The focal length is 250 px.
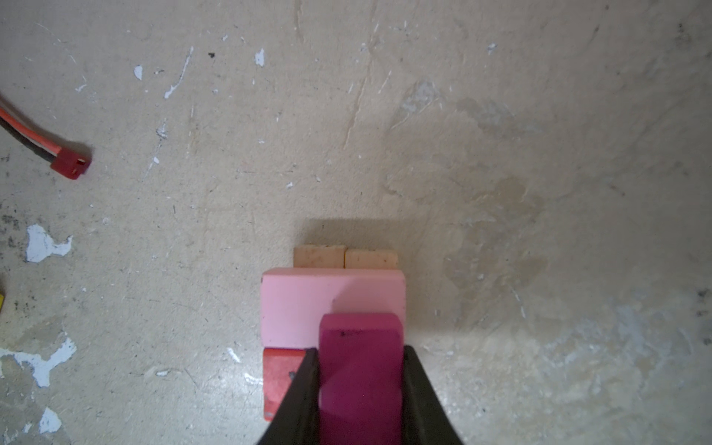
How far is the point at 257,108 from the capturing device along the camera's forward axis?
135 mm

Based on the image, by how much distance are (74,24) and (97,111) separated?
50 millimetres

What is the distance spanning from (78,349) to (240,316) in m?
0.10

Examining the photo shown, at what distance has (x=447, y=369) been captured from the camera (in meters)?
0.13

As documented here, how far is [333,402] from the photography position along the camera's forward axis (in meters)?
0.08

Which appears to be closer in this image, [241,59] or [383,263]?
[383,263]

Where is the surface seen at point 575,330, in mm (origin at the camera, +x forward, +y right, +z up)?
(122, 108, -50)

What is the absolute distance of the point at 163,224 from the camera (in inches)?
5.53

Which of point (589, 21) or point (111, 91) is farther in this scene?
point (111, 91)

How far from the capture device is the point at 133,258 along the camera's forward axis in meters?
0.14

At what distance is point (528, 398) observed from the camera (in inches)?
4.90

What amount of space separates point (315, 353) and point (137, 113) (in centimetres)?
15.8

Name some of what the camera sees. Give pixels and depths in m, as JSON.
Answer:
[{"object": "magenta brick", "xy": [362, 388], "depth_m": 0.084}]

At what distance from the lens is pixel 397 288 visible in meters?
0.10

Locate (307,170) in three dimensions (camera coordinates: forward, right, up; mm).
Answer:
(133, -25, 25)

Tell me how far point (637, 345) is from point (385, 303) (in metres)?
0.13

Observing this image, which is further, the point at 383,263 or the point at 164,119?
the point at 164,119

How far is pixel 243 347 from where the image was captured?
5.39 inches
